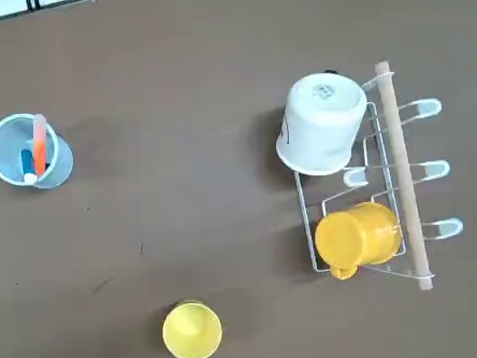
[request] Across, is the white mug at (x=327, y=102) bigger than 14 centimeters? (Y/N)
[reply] N.
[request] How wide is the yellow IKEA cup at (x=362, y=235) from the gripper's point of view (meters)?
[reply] 0.065
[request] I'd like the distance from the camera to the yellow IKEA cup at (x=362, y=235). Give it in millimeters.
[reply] 453
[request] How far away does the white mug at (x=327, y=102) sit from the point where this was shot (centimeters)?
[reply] 45.7
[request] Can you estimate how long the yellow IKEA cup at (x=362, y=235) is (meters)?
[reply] 0.095
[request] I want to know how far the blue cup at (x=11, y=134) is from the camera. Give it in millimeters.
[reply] 542
